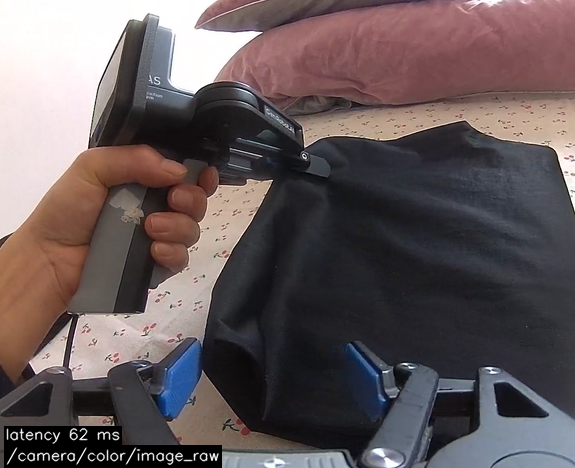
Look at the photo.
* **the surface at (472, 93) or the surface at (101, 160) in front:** The surface at (101, 160).
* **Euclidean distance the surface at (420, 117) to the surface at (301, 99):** 31 centimetres.
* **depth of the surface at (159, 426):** 6 centimetres.
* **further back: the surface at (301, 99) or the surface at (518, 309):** The surface at (301, 99).
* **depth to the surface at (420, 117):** 55 centimetres.
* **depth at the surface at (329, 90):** 69 centimetres.
